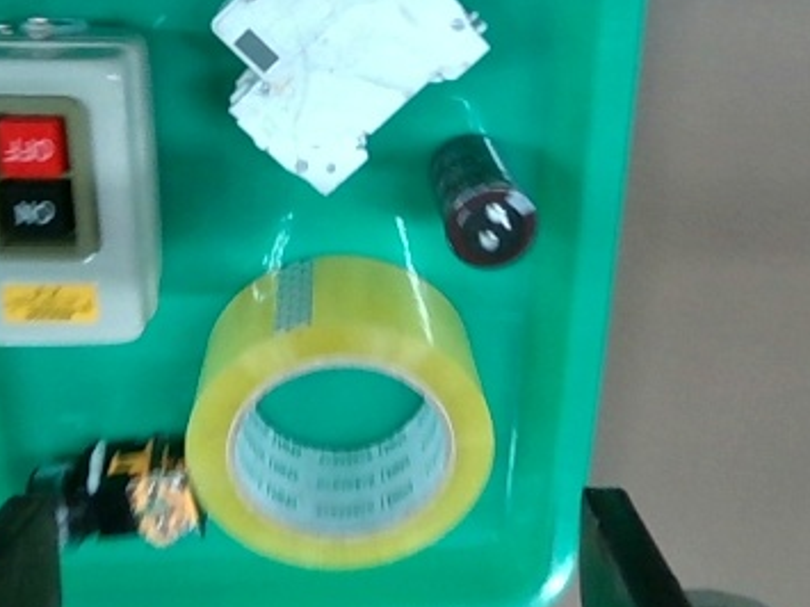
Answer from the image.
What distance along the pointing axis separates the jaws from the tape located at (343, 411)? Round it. 20 cm
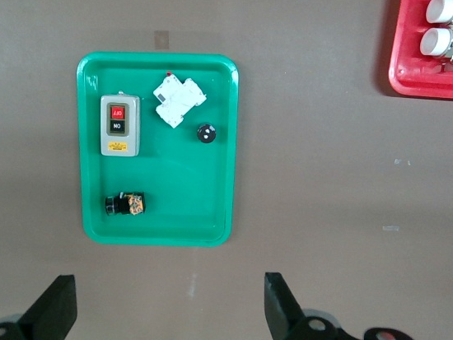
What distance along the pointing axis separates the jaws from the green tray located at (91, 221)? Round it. 40 cm
